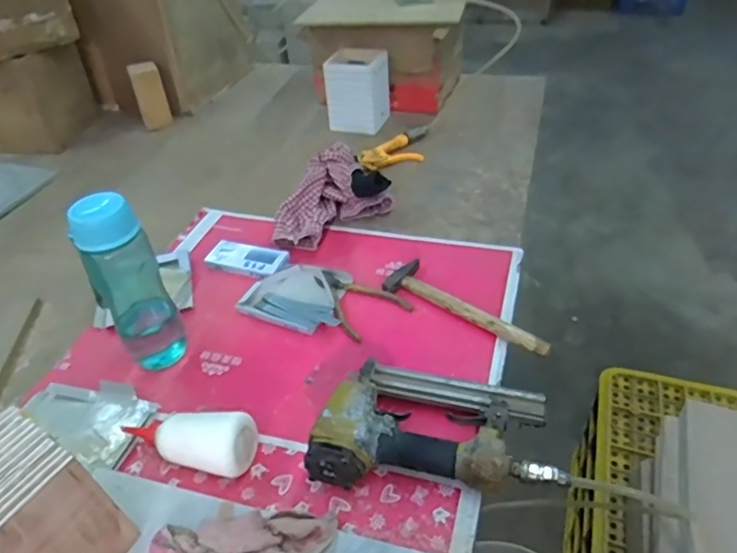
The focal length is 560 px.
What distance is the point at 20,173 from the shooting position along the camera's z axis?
1.141m

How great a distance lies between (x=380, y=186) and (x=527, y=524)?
959 millimetres

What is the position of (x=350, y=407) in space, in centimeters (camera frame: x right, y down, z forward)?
(-1.8, 13.6, 58.4)

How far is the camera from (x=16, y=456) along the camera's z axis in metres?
0.494

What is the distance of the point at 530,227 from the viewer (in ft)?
6.481

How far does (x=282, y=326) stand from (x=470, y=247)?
0.322m

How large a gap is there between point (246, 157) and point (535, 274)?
1052mm

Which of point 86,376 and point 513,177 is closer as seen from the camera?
point 86,376

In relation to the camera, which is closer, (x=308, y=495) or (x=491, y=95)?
(x=308, y=495)

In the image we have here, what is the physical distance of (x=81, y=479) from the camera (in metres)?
0.496

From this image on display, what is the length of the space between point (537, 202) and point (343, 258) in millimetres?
1320

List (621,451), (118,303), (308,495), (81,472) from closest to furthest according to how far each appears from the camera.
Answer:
(81,472) → (308,495) → (118,303) → (621,451)

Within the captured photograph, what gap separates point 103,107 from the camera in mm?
1381

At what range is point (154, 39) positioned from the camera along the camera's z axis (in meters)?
1.251

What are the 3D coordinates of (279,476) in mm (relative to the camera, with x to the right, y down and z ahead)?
(-94, 212, 598)

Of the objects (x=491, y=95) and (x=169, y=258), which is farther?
(x=491, y=95)

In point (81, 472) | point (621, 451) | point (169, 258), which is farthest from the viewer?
point (621, 451)

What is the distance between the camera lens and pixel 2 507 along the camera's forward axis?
458mm

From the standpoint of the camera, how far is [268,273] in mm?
855

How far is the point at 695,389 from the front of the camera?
1104 millimetres

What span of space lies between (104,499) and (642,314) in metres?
1.630

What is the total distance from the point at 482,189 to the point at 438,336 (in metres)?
0.373

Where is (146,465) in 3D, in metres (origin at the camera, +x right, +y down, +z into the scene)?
(-0.244, 0.207, 0.621)
